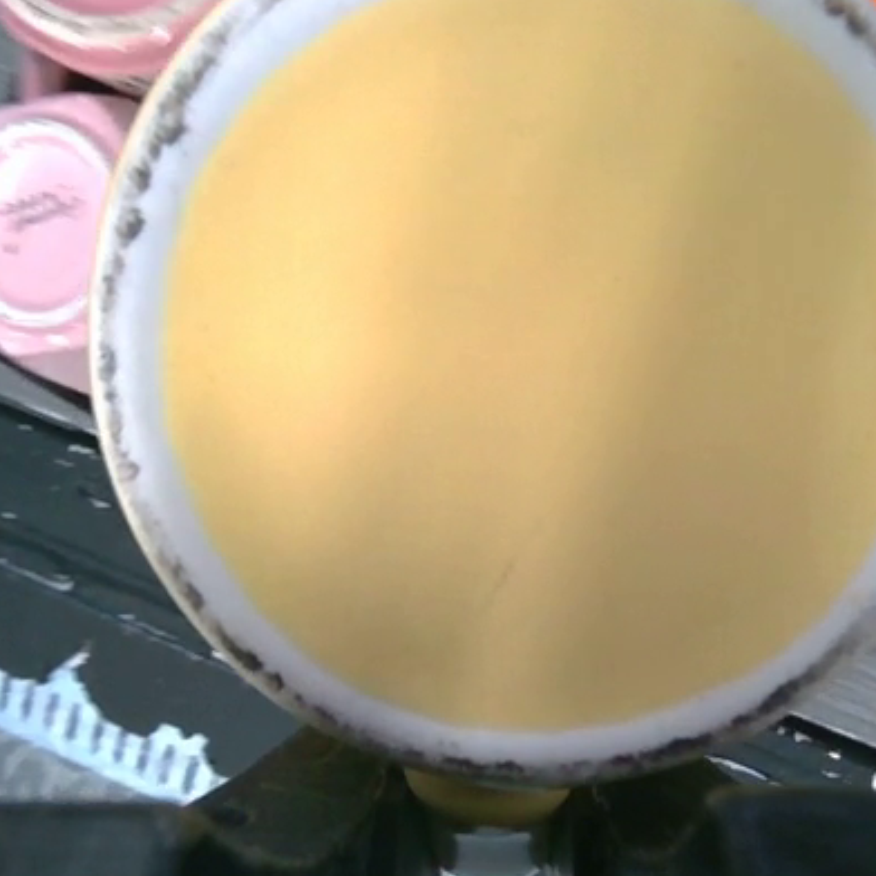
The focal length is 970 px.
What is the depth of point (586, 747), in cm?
6.4
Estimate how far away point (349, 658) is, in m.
0.06
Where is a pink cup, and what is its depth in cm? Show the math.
Position in the image: (27, 170)
Opposite edges: (2, 354), (45, 98)
Apparent span = sqrt((45 - 2)^2 + (354 - 98)^2) = 260 px
Real span ≈ 6.0 cm
Depth = focal length * real span / apparent span = 970 * 6.0 / 260 = 22.4 cm
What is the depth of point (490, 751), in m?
0.06
